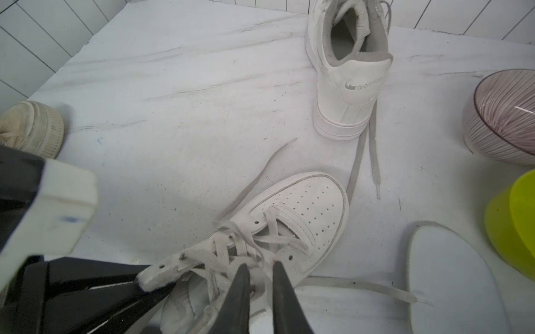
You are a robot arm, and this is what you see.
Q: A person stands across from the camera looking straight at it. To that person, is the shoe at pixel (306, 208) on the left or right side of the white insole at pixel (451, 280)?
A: Right.
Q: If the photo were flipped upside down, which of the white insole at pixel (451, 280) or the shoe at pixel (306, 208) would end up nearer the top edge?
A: The white insole.
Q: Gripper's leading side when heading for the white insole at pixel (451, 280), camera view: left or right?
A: Right.
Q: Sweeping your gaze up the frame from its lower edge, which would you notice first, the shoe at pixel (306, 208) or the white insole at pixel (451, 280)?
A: The white insole.
